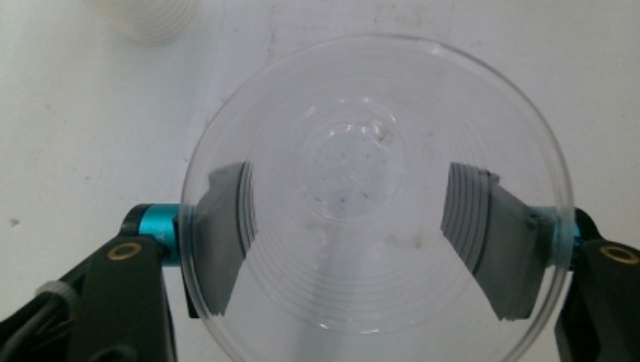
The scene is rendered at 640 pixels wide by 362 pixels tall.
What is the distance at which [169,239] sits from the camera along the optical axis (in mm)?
81

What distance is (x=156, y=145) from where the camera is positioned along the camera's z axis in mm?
222

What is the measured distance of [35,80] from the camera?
0.234 meters

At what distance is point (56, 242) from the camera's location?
21.7 cm

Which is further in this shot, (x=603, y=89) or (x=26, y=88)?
(x=26, y=88)

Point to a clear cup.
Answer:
[373,204]

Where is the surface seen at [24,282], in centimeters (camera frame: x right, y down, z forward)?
(-19.4, 6.8, 21.5)

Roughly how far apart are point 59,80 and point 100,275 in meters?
0.242

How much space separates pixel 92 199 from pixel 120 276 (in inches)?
7.72

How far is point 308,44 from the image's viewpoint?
0.741ft

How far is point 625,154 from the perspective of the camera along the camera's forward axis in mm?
204

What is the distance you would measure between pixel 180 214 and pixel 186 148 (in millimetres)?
150

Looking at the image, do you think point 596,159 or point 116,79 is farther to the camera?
point 116,79

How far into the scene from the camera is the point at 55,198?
0.727 ft

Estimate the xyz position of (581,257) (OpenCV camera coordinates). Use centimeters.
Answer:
(5.6, 1.6, 6.8)

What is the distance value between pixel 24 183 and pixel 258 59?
0.183m

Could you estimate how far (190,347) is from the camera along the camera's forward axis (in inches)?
8.01
